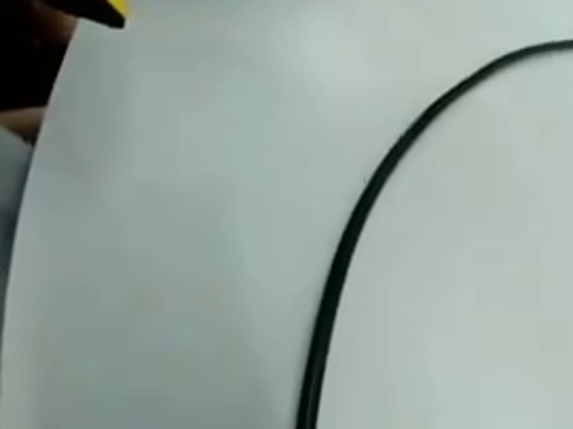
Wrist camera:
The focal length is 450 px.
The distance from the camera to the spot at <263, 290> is 16.3 centimetres.
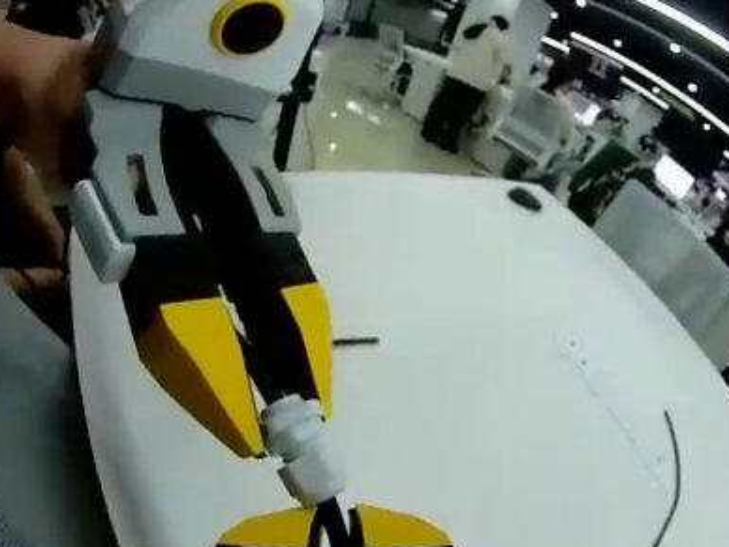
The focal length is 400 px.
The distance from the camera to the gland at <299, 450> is 10.0 centimetres.
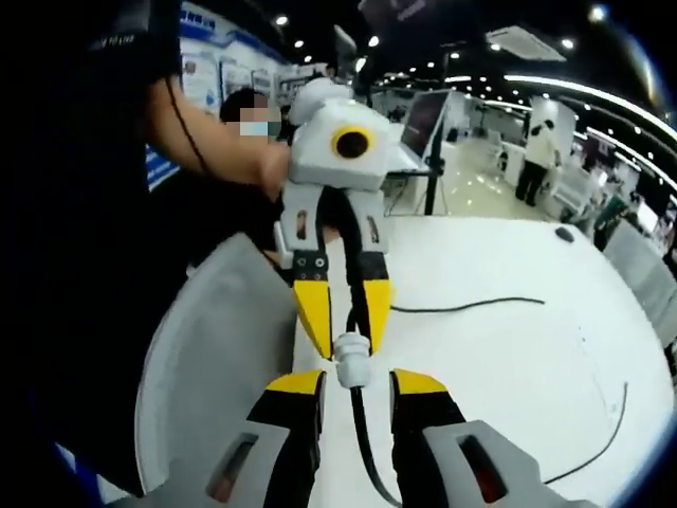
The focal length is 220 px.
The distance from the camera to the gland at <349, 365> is 10.9 centimetres.
